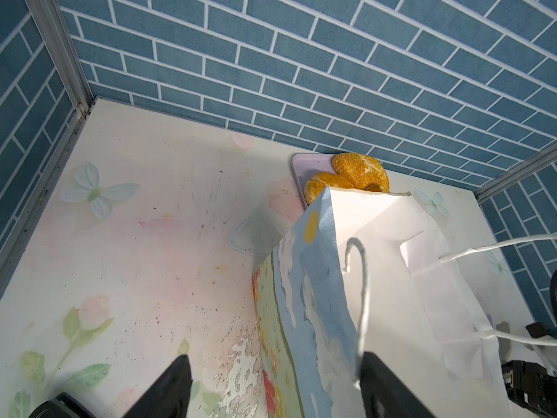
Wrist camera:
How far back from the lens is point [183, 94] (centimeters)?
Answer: 53.3 cm
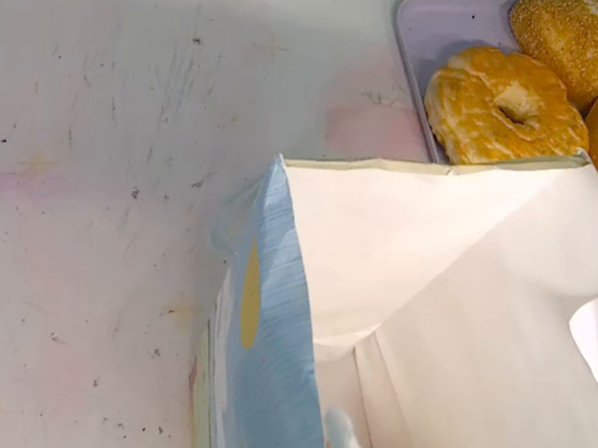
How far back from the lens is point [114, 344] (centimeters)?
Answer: 39.7 cm
